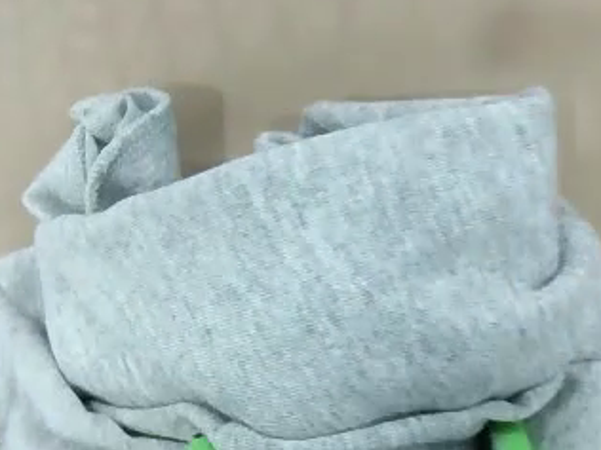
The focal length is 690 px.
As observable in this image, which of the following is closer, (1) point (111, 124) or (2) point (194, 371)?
(2) point (194, 371)

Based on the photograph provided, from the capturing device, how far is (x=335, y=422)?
119 millimetres

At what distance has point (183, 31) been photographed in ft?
0.652

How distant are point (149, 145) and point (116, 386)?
0.060 m

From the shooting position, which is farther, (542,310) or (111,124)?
(111,124)

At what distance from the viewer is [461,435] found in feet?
0.390

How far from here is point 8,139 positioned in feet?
0.747

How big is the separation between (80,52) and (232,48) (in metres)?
0.056

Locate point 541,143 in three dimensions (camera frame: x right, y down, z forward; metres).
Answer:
(0.040, -0.014, 0.111)

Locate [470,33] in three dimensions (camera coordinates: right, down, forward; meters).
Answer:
(0.042, -0.050, 0.168)

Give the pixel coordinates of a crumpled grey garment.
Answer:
(320,262)

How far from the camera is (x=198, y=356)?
125mm

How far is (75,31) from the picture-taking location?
0.701 feet

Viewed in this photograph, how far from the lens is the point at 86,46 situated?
0.212 meters

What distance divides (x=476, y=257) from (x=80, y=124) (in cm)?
10.4

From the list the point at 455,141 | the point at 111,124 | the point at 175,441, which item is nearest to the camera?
the point at 455,141

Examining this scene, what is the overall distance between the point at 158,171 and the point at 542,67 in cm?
9.7

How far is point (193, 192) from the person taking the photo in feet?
0.408
